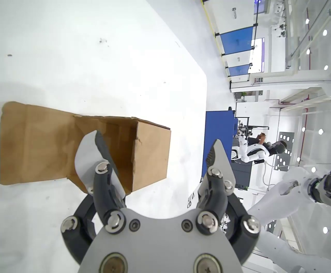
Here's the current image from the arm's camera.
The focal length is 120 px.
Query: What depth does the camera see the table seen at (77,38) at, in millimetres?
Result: 142
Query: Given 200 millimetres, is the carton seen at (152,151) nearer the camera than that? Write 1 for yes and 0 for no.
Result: 1
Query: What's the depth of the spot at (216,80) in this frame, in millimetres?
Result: 3922
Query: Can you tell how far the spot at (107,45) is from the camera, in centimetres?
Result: 17.7
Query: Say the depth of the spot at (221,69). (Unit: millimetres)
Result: 4431
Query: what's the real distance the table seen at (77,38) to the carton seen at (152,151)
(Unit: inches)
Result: 6.6
